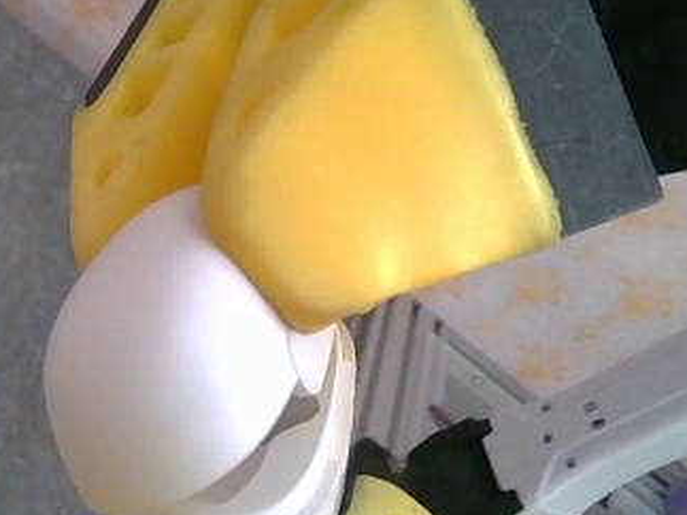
Operator: Which is closest to the camera between pixel (37, 277) and pixel (424, 188)?
Robot: It looks like pixel (424, 188) is nearer.
Operator: Say the depth of the white case at (169, 379). No need to be exact.
Robot: Approximately 65 millimetres.
Operator: For my depth test, please say which of pixel (169, 213) and pixel (35, 482) is the farther object.
Robot: Pixel (35, 482) lies farther out.
Operator: If I'm looking through this camera, how far away is pixel (434, 81)? No need to be exact.
Robot: The camera is 82 millimetres from pixel (434, 81).
